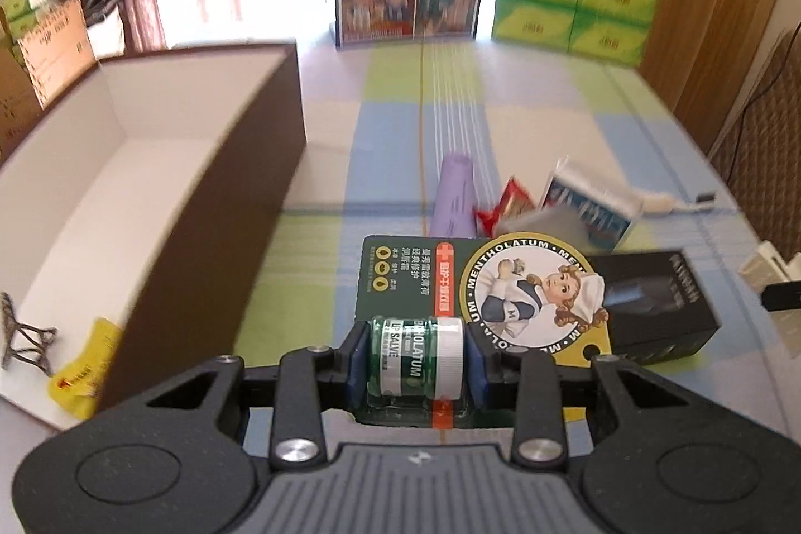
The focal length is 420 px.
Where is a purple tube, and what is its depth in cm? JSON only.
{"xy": [456, 198], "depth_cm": 34.7}
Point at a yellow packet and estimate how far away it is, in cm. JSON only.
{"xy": [75, 374], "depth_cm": 21.6}
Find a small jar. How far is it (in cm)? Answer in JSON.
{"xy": [416, 356], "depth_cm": 12.2}
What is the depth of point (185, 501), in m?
0.044
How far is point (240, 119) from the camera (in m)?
0.246
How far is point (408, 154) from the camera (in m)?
0.415
